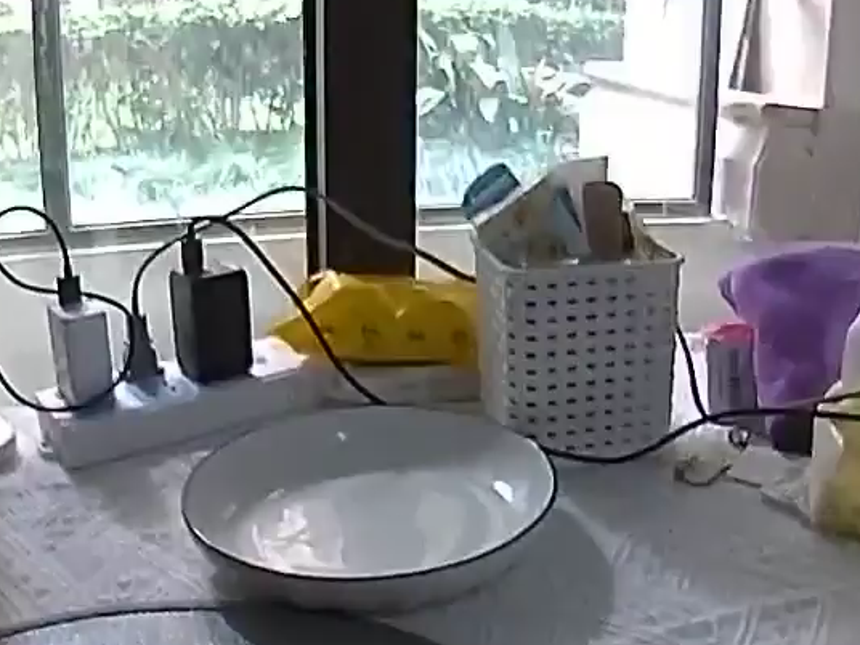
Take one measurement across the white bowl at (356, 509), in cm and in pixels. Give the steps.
True size ~ 16.5 cm
Opposite edges: (183, 508), (549, 508)
Apparent size = 549 - 183 = 366 px
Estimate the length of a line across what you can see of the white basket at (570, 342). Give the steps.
True size ~ 10.0 cm
Opposite edges: (578, 264), (580, 452)
Apparent size = sqrt((580 - 578)**2 + (452 - 264)**2) = 188 px
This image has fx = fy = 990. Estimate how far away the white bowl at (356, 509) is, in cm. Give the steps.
Depth = focal length * true size / apparent size = 990 * 16.5 / 366 = 44.6 cm
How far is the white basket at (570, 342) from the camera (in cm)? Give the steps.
Depth = focal length * true size / apparent size = 990 * 10.0 / 188 = 52.7 cm
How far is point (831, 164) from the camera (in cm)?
213.2
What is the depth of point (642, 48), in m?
2.085
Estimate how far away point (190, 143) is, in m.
1.884
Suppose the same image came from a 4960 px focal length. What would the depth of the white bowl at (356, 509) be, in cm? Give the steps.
Depth = focal length * true size / apparent size = 4960 * 16.5 / 366 = 223.6 cm
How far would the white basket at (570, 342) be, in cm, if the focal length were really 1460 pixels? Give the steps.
Depth = focal length * true size / apparent size = 1460 * 10.0 / 188 = 77.7 cm
